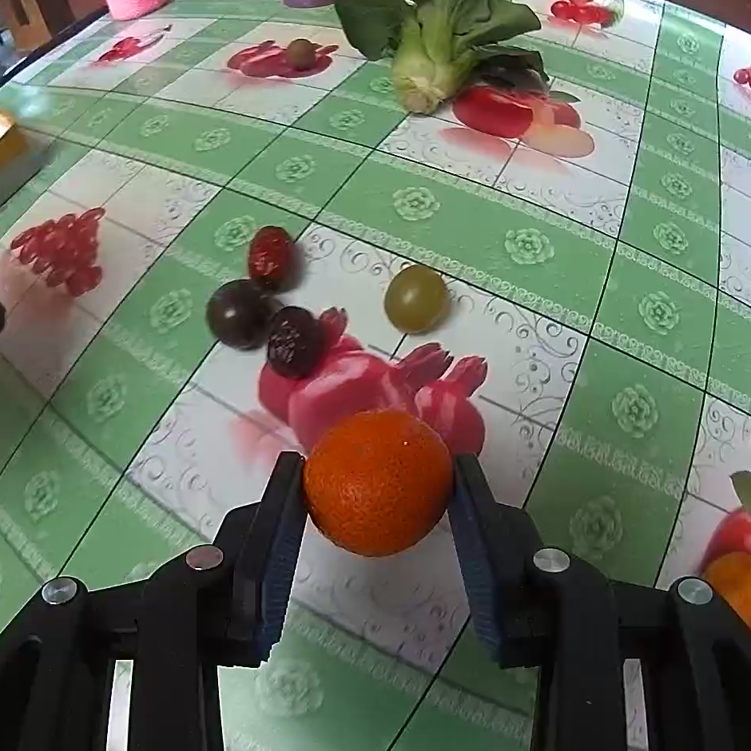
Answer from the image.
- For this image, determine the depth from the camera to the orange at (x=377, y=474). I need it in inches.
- About 4.1 in
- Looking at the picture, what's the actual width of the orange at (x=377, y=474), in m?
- About 0.033 m
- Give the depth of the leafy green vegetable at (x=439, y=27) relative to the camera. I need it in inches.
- About 9.8 in
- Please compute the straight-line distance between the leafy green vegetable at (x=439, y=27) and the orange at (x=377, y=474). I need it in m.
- About 0.261 m
